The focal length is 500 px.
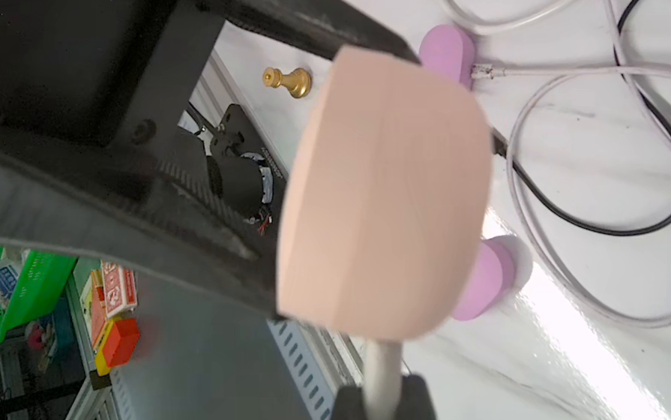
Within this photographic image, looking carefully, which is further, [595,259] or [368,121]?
[595,259]

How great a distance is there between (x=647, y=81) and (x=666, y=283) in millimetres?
110

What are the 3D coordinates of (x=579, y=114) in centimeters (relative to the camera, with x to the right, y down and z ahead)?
(15.9, -5.9, 31.3)

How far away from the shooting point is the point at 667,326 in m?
0.29

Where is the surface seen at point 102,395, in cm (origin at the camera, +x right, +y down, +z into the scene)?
(-35.7, 25.9, 84.6)

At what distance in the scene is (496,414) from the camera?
0.37 meters

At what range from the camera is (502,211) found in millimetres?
357

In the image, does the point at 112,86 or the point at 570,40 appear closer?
the point at 112,86

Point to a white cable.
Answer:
(380,365)

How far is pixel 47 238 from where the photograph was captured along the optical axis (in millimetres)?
91

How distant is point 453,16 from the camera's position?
0.37m

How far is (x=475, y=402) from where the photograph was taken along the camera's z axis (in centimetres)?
38.2

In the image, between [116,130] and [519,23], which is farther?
[519,23]

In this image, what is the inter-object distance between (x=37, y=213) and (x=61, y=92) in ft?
0.12

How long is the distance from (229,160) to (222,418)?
0.939 feet

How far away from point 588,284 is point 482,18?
0.19 m

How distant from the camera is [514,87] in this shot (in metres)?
0.34

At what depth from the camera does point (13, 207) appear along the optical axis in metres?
0.09
